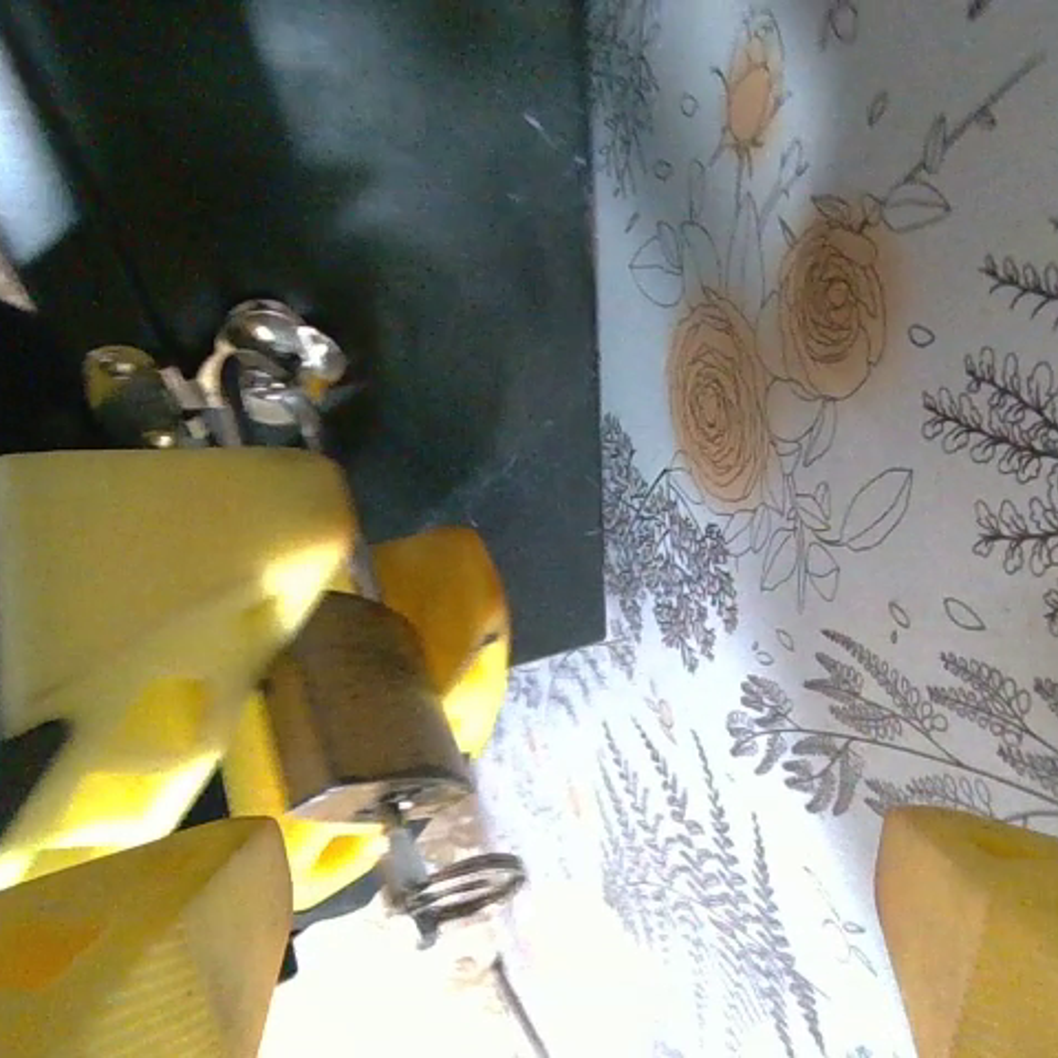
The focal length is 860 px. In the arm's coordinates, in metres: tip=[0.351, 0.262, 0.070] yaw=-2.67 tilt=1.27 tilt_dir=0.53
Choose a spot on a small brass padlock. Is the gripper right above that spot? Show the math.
Small brass padlock: at (364, 717)
Spot straight below the gripper: (1015, 738)
Offset right in the picture ≈ -0.017 m
Offset up in the picture ≈ 0.011 m
Picture right, in the arm's axes = (cos(yaw), sin(yaw)) = (cos(-2.67), sin(-2.67)) = (-0.891, -0.454)
Picture up, in the arm's axes = (-sin(yaw), cos(yaw)) = (0.454, -0.891)
Move = offset right · picture right + offset up · picture up = -0.017 · (-0.891, -0.454) + 0.011 · (0.454, -0.891) = (0.020, -0.002) m
Target = tip + move = (0.351, 0.262) + (0.020, -0.002) = (0.371, 0.260) m
Distance to move = √(0.020² + (-0.002)²) = 0.02010 m
Lined up (within 0.02 m)? 0.02010 ≥ 0.02, so no
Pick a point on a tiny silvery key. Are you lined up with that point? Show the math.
Tiny silvery key: at (452, 882)
Spot straight below the gripper: (1015, 738)
Offset right in the picture ≈ -0.005 m
Offset up in the picture ≈ -0.006 m
Picture right, in the arm's axes = (cos(yaw), sin(yaw)) = (cos(-2.67), sin(-2.67)) = (-0.891, -0.454)
Picture up, in the arm's axes = (-sin(yaw), cos(yaw)) = (0.454, -0.891)
Move = offset right · picture right + offset up · picture up = -0.005 · (-0.891, -0.454) + (-0.006) · (0.454, -0.891) = (0.002, 0.008) m
Target = tip + move = (0.351, 0.262) + (0.002, 0.008) = (0.353, 0.270) m
Distance to move = √(0.002² + 0.008²) = 0.008 m
Lined up (within 0.02 m)? 0.008 < 0.02, so yes
